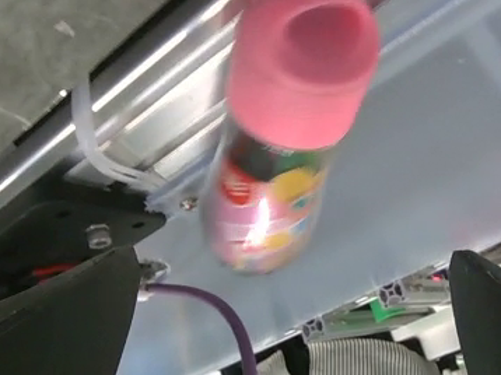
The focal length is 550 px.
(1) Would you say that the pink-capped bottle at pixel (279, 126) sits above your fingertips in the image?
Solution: yes
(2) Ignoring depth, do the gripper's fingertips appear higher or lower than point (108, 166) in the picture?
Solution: lower
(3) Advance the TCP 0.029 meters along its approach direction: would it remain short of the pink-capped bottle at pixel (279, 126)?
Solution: yes
